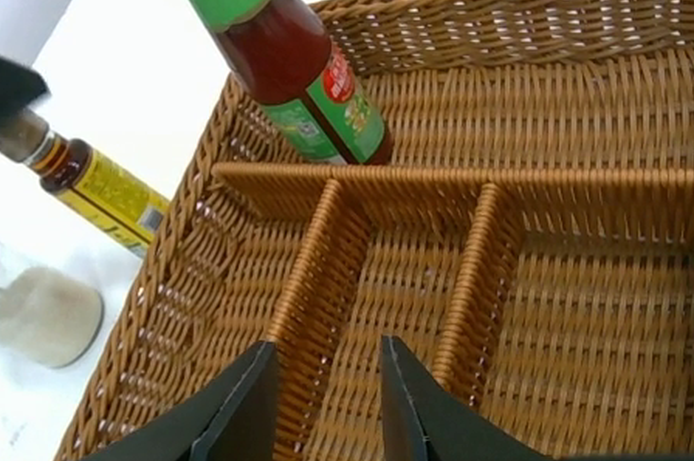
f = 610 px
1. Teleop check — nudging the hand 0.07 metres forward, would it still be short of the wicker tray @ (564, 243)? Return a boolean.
True
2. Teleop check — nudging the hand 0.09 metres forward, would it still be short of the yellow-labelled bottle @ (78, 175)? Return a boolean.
True
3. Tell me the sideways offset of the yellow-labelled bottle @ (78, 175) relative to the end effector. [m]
left by 0.148
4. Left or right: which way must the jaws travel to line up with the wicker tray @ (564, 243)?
right
